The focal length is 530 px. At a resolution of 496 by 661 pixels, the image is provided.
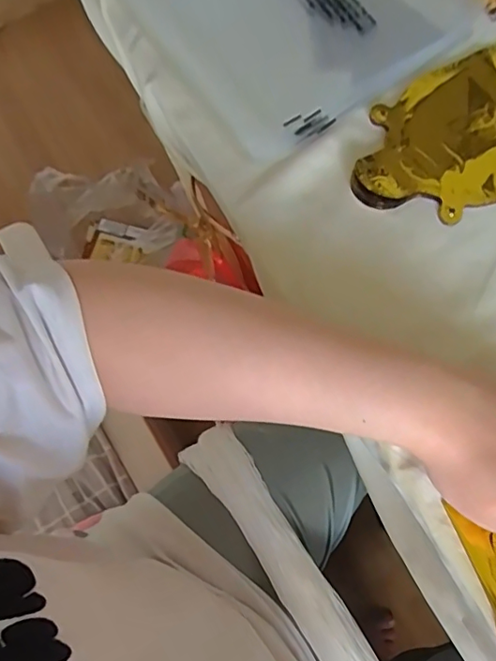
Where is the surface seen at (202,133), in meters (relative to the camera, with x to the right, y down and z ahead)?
(-0.025, -0.129, 0.444)

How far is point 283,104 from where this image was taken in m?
0.432

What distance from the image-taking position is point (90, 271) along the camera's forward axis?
334mm

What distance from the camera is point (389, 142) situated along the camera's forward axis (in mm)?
406

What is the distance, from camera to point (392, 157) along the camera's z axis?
40.2cm

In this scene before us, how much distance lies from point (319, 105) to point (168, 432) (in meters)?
0.331

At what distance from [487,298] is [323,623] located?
0.315 m

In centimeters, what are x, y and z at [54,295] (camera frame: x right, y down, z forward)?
(-9.6, -1.0, 31.2)

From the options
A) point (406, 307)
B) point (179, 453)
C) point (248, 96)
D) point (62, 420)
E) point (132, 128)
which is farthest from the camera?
point (132, 128)

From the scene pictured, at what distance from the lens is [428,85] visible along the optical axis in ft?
1.385

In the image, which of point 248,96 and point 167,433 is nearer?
point 248,96

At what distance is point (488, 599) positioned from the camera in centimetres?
26.1

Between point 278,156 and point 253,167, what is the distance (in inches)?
0.75

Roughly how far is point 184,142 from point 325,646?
1.407 feet

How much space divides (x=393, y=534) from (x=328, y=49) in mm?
380

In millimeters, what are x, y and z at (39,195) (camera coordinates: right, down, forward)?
(-365, -213, 1165)

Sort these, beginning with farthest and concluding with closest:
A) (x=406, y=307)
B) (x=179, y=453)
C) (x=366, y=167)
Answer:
(x=179, y=453) → (x=366, y=167) → (x=406, y=307)

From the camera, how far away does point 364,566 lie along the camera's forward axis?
900mm

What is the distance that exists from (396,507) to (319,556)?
14.3cm

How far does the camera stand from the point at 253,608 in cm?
44.9

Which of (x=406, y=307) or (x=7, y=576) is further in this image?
(x=406, y=307)

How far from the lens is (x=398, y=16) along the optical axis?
45.3 centimetres

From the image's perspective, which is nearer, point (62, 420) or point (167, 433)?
point (62, 420)
